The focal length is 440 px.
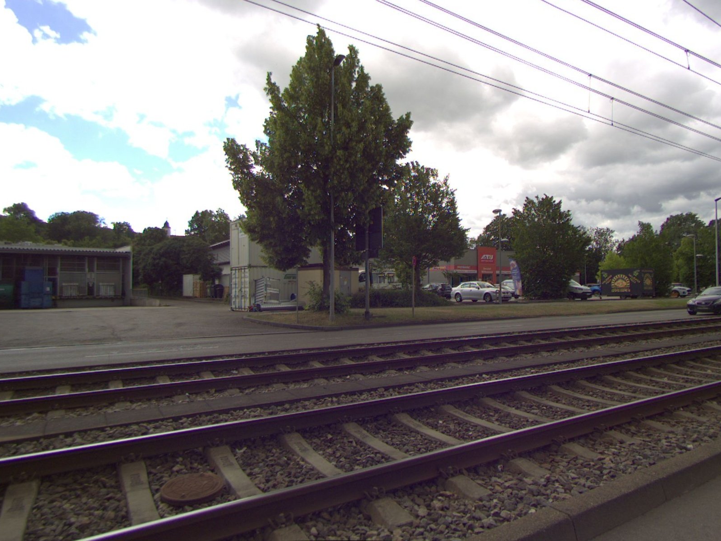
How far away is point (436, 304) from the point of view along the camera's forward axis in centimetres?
2424

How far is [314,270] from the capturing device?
2588 centimetres

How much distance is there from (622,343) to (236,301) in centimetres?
2148

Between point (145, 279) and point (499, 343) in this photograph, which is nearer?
point (499, 343)

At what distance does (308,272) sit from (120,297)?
36.1 meters

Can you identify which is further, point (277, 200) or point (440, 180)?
point (440, 180)

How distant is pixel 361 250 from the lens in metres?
19.7

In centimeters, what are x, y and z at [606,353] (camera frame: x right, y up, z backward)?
(470, -153, -863)

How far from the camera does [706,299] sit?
23123 millimetres

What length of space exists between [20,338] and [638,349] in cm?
1628

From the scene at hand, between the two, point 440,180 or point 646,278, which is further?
point 646,278

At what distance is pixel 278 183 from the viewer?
695 inches

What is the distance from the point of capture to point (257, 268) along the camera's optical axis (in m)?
26.3

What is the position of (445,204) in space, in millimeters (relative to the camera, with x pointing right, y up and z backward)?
(5175, 3927, -27380)

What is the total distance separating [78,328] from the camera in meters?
15.6

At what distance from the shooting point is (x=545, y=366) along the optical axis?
24.1 feet

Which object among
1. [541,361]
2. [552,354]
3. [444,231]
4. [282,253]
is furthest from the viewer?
[444,231]

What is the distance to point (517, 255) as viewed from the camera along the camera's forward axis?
37100mm

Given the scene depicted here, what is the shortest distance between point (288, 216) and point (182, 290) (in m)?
38.4

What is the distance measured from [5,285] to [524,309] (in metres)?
46.0

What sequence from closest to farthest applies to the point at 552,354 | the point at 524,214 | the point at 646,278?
the point at 552,354 → the point at 524,214 → the point at 646,278

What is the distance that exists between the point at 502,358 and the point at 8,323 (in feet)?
62.1

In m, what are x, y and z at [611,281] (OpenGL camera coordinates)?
(23.35, -0.94, -42.11)
